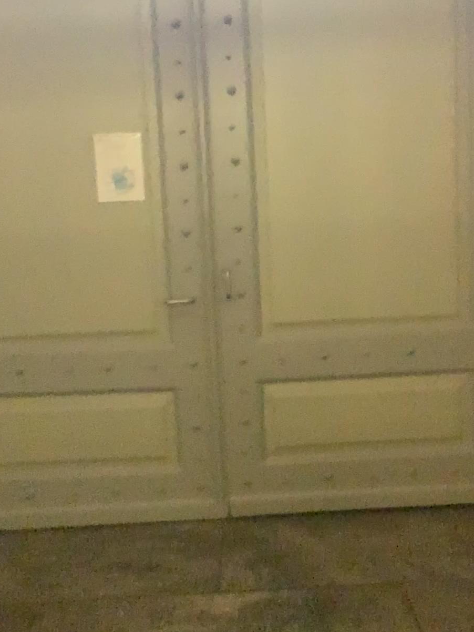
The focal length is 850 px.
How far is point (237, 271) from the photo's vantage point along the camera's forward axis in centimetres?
389

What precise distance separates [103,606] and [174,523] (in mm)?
821

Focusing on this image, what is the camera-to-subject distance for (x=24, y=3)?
374cm

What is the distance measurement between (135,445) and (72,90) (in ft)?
5.41

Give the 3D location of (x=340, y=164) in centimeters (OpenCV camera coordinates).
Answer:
(47, -69, 382)

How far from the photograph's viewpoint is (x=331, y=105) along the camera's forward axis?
379 cm

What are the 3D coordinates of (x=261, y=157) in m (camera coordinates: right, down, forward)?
(0.11, -0.72, 3.82)

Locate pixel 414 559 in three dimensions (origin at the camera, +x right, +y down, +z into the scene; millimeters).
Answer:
(722, 986, 3423)

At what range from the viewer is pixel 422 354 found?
3939mm

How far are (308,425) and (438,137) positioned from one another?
1.46 metres

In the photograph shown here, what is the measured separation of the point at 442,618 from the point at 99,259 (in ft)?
6.91

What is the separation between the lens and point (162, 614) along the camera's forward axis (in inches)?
122

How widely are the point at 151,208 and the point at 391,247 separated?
1116 mm

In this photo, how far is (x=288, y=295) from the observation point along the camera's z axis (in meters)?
3.91

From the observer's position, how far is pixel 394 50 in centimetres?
375

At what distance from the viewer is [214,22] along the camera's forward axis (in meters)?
3.72

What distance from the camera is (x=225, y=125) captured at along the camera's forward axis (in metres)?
3.79
